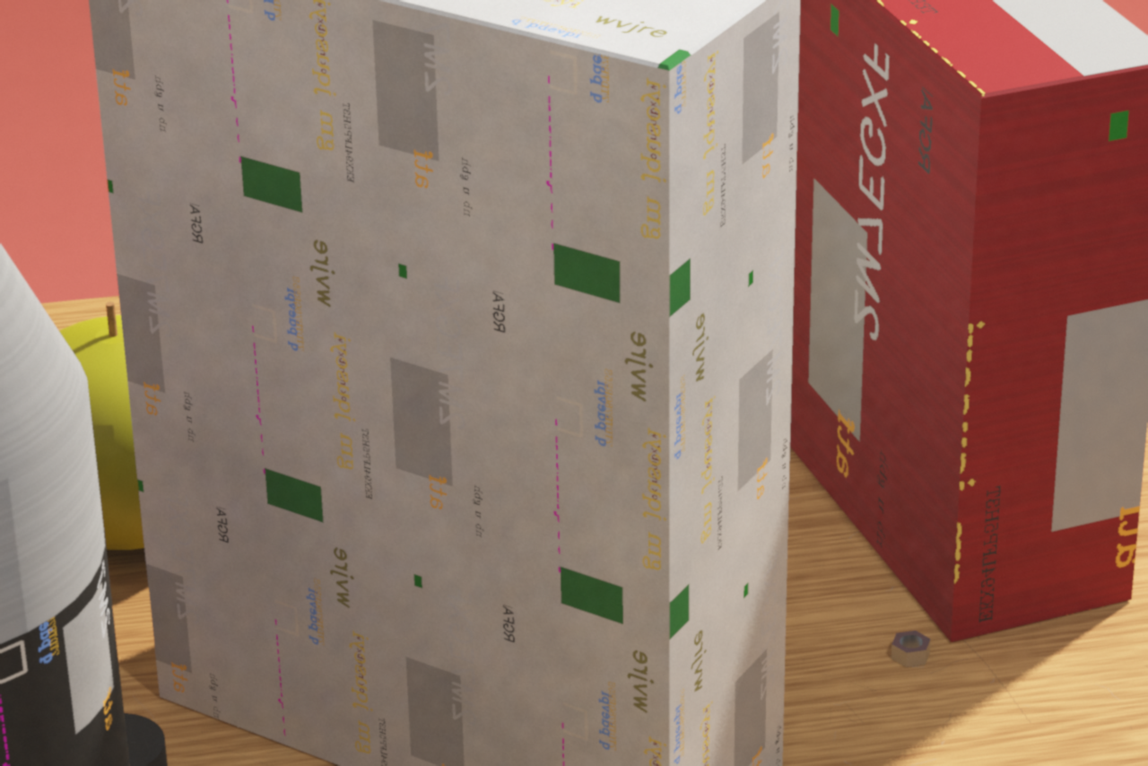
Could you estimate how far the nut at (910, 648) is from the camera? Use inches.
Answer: 33.7 inches
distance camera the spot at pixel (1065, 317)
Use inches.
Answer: 32.4 inches
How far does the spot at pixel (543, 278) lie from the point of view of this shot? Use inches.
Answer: 27.9 inches
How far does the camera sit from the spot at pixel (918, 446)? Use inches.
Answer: 33.9 inches
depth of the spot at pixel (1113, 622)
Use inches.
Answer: 34.4 inches
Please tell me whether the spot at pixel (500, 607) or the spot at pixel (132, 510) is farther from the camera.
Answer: the spot at pixel (132, 510)
